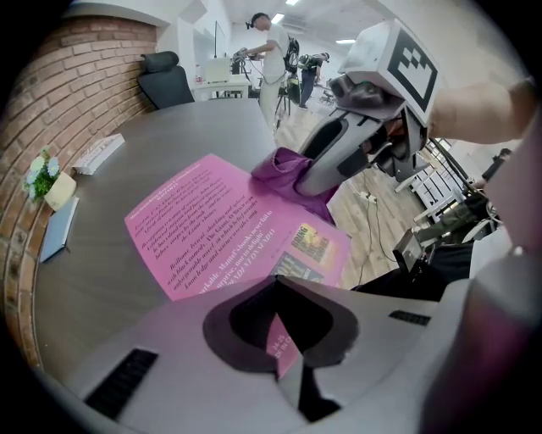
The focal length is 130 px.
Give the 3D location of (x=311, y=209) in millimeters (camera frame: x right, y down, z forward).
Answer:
(47, -6, 154)

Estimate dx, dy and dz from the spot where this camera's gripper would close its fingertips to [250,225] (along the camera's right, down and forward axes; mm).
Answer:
(-32, -42, 21)

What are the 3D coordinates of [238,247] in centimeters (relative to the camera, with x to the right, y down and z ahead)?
(-3.3, 3.2, 11.8)

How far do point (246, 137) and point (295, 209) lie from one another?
24.7cm

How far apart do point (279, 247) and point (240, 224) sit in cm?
4.6

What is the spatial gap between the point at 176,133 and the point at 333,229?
1.479 ft

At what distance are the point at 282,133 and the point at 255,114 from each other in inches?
73.11

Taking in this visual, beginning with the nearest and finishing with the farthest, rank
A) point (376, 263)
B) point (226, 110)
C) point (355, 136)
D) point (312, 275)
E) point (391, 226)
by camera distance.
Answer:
1. point (355, 136)
2. point (312, 275)
3. point (226, 110)
4. point (376, 263)
5. point (391, 226)

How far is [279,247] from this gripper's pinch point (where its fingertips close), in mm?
25

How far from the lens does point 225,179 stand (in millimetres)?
161

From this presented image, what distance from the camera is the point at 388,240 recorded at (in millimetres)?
1093

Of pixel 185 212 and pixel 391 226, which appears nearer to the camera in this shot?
pixel 185 212

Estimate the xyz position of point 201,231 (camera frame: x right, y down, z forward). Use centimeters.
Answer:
(-7.2, 1.8, 12.0)

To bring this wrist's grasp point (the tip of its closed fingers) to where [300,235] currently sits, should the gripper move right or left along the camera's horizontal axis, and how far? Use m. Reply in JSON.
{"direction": "right", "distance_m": 0.021}

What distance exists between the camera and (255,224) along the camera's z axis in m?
0.133

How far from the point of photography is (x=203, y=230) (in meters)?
0.121

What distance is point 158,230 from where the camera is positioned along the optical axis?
0.368 feet

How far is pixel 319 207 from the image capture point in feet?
0.505

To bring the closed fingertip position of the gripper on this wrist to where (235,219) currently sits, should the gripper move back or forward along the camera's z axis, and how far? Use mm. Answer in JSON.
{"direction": "forward", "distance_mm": 22}

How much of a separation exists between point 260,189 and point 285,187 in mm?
36

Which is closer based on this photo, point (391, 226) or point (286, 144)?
point (391, 226)

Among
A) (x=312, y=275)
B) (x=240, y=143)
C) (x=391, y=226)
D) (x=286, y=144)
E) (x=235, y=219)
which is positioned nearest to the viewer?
(x=312, y=275)

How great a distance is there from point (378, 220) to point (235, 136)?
1640 mm

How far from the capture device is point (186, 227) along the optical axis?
119 millimetres

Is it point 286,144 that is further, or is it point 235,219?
point 286,144

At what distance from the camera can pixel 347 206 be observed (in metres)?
1.266

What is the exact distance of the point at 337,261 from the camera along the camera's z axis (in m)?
0.122
